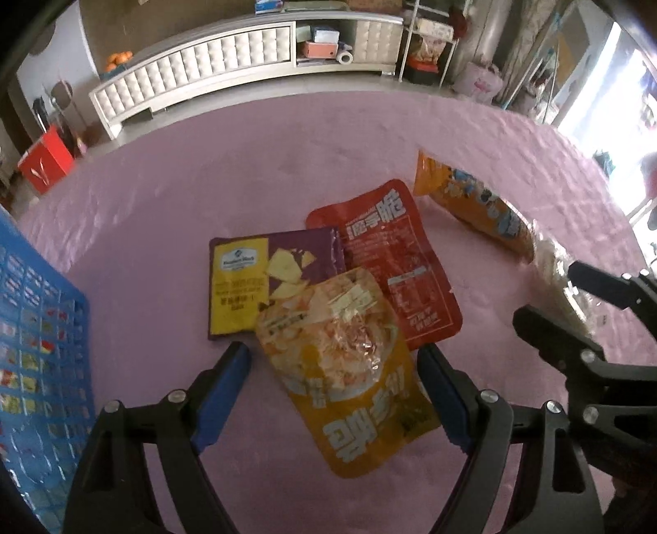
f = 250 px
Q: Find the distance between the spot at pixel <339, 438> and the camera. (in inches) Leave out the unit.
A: 3.6
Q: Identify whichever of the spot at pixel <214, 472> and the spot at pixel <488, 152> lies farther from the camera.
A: spot at pixel <488, 152>
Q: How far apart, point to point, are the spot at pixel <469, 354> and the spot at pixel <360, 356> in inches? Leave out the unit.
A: 2.6
